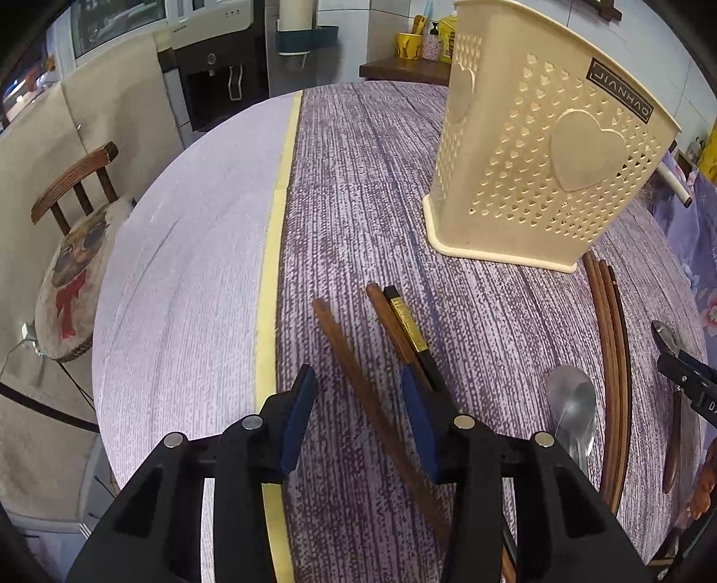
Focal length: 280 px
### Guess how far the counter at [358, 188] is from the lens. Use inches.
8.0 inches

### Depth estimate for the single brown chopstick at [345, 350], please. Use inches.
5.4 inches

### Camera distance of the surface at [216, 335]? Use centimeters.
13.6 centimeters

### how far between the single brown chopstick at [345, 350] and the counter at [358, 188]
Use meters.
0.132 meters

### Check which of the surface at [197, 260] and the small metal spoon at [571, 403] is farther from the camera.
The surface at [197, 260]

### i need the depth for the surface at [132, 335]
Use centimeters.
13.0 centimeters

